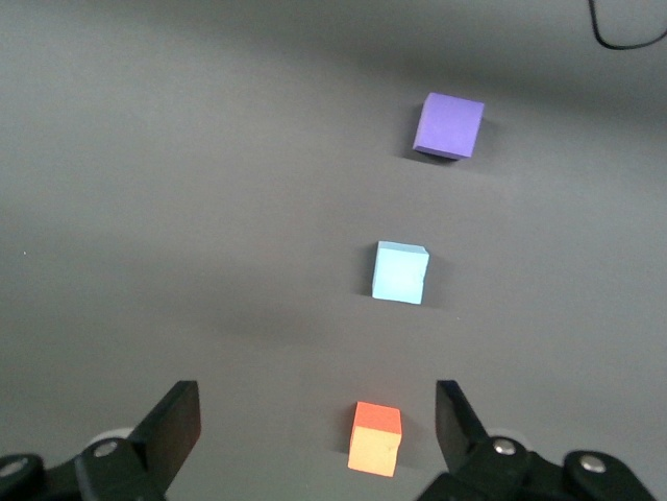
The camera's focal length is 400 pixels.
<question>What's the camera depth reading for the purple block seen at 450,120, in centimeters? Format: JSON</question>
<answer>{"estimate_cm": 45}</answer>
<question>Would you mind estimating how wide the purple block seen at 450,120 is, in centimeters? Format: JSON</question>
<answer>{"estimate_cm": 6}</answer>
